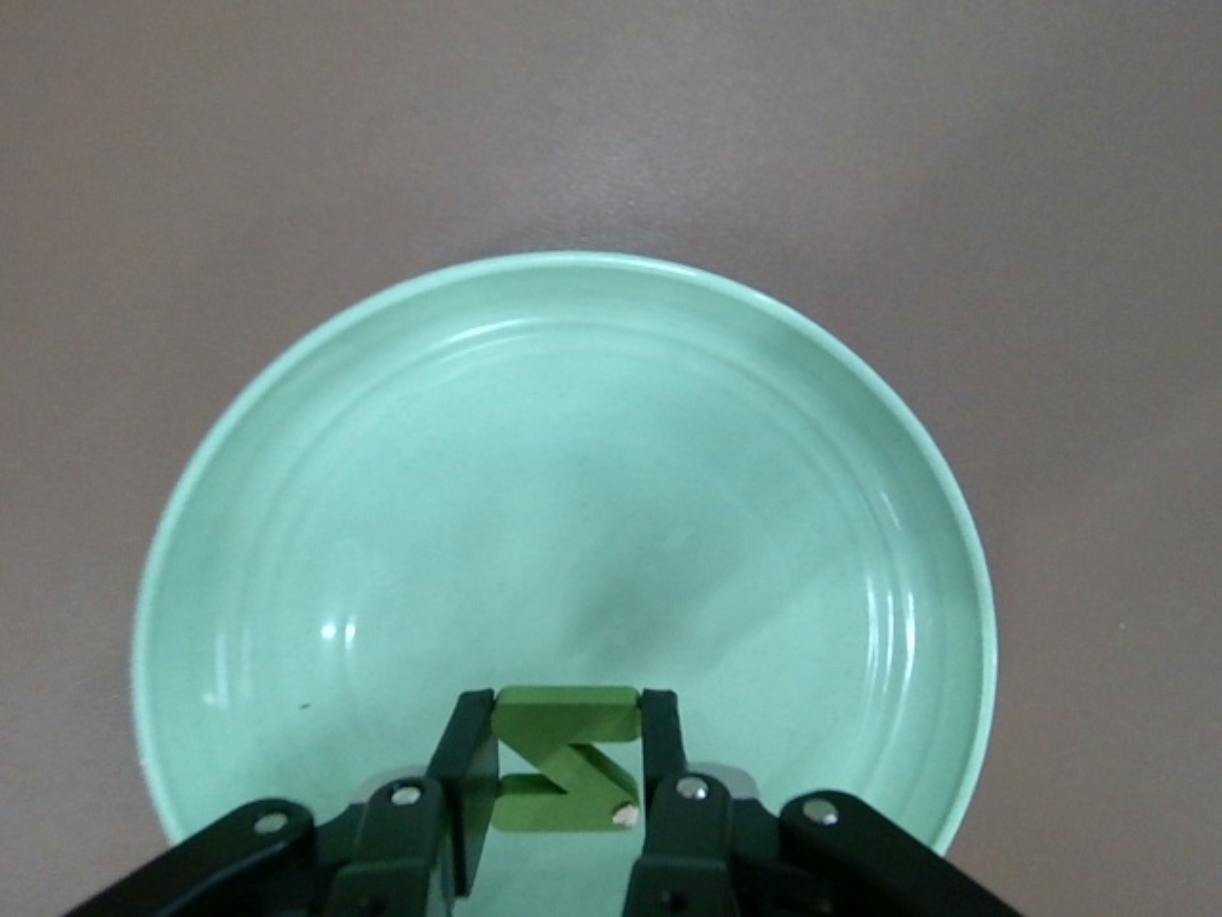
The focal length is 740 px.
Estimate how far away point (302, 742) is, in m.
0.190
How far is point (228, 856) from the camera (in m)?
0.100
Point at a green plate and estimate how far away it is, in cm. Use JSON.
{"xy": [558, 467], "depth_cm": 18.5}
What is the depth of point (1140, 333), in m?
0.191
